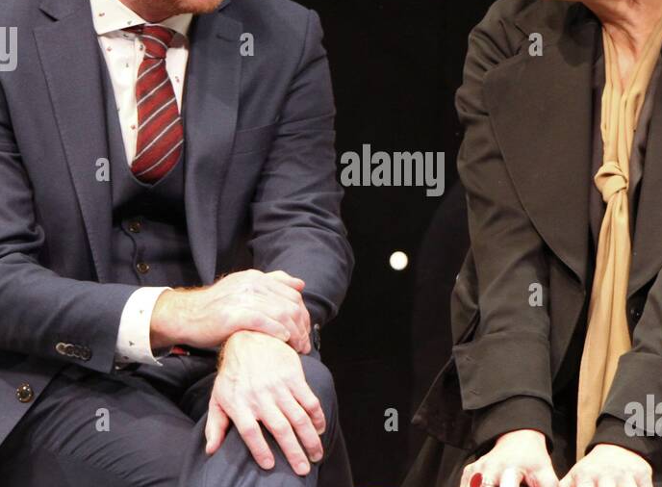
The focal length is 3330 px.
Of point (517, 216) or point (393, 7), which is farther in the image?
point (393, 7)

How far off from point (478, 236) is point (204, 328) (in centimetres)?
55

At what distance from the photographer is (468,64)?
5467 millimetres

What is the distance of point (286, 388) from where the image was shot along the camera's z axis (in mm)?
4672

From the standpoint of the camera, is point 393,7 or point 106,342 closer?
point 106,342

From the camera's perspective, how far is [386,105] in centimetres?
674

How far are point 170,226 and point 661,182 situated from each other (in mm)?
862

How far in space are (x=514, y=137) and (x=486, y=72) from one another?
0.64ft

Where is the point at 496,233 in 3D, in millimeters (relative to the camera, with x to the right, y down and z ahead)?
(259, -16, 5184)

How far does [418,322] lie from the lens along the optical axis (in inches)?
267

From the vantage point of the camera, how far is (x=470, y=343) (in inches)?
199

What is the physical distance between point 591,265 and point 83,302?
0.80 metres

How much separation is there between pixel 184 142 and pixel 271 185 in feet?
0.59

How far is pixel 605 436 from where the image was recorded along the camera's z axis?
4.70 meters

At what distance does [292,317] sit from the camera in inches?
193

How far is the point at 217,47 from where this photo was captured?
551 cm

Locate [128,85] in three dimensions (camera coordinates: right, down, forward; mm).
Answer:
(-333, -260, 5474)

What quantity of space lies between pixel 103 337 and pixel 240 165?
562 mm

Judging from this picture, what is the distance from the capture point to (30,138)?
5298mm

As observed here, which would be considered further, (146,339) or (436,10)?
(436,10)

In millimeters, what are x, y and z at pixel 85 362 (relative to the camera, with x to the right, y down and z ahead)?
(-372, 180, 5041)
